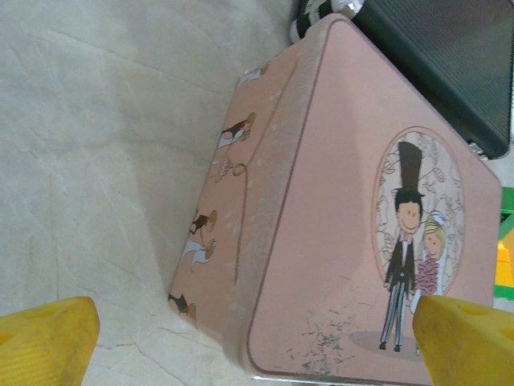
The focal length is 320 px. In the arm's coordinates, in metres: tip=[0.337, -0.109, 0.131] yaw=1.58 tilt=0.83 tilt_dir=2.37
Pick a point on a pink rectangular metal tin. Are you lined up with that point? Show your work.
Pink rectangular metal tin: pixel (337, 241)
Going straight down, the gripper lands at: (136, 271)
Offset right in the image: about 0.066 m
Offset up in the image: about 0.017 m
Image right, in the arm's axes = (cos(yaw), sin(yaw)) = (cos(1.58), sin(1.58)) = (-0.009, 1.000)
Image up, in the arm's axes = (-sin(yaw), cos(yaw)) = (-1.000, -0.009)
Move = offset right * image right + offset up * image up = 0.066 * (-0.009, 1.000) + 0.017 * (-1.000, -0.009) = (-0.018, 0.066) m
Target = tip + move = (0.337, -0.109) + (-0.018, 0.066) = (0.319, -0.043) m
Length of the move = sqrt((-0.018)^2 + 0.066^2) = 0.068 m
Lined up (within 0.02 m)? 0.068 >= 0.02, so no
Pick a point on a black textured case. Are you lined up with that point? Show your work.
Black textured case: pixel (450, 56)
Going straight down, the gripper lands at: (136, 271)
Offset right in the image: about 0.231 m
Offset up in the image: about 0.167 m
Image right, in the arm's axes = (cos(yaw), sin(yaw)) = (cos(1.58), sin(1.58)) = (-0.009, 1.000)
Image up, in the arm's axes = (-sin(yaw), cos(yaw)) = (-1.000, -0.009)
Move = offset right * image right + offset up * image up = 0.231 * (-0.009, 1.000) + 0.167 * (-1.000, -0.009) = (-0.169, 0.229) m
Target = tip + move = (0.337, -0.109) + (-0.169, 0.229) = (0.168, 0.120) m
Length of the move = sqrt((-0.169)^2 + 0.229^2) = 0.285 m
Lined up (within 0.02 m)? 0.285 >= 0.02, so no
